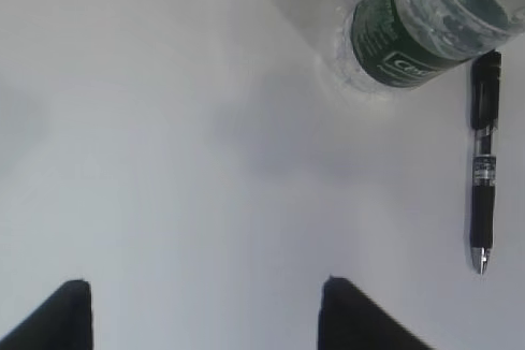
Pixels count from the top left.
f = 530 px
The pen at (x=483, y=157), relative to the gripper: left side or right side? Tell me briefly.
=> Right, that's it.
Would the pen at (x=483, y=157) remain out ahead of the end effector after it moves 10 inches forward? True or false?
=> False
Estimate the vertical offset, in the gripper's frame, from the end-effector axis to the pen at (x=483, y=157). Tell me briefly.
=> Move 1.3 inches down.
